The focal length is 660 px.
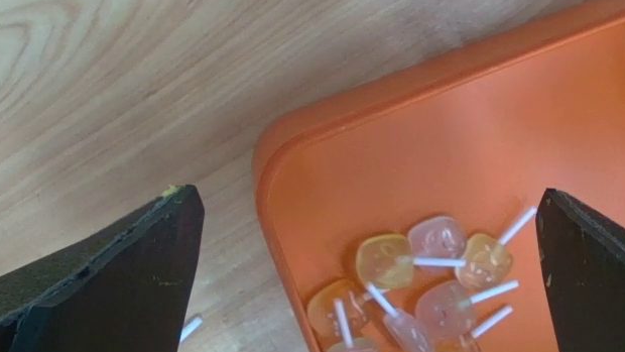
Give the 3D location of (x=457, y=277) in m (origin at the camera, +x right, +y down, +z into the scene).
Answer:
(0.059, 0.041, 0.264)

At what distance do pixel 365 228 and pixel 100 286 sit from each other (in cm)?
16.6

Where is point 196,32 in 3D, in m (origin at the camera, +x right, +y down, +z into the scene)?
(-0.041, -0.052, 0.236)

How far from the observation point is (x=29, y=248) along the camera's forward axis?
0.244 metres

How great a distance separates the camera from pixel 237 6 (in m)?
0.236

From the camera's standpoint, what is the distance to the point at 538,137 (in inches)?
10.14

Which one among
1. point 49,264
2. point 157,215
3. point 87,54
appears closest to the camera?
point 49,264

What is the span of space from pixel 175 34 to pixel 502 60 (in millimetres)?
115

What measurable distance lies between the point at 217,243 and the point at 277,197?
28 mm

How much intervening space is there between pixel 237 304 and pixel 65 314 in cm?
17.3

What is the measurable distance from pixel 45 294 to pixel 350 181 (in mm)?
170

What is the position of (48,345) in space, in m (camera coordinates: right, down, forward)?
(-0.031, 0.020, 0.083)

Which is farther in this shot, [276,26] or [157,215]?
[276,26]

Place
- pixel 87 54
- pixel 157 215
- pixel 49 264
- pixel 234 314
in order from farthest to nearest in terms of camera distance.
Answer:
pixel 234 314 > pixel 87 54 > pixel 157 215 > pixel 49 264

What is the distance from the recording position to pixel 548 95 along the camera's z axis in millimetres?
255

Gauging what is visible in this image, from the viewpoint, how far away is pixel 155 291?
0.121m

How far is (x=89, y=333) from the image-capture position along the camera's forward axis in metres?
0.094

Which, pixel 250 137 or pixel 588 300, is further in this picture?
pixel 250 137

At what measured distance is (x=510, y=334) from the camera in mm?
271

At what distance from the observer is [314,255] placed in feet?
0.837

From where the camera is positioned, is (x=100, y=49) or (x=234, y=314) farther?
(x=234, y=314)

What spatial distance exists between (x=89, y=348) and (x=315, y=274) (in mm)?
166

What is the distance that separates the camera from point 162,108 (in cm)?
24.0
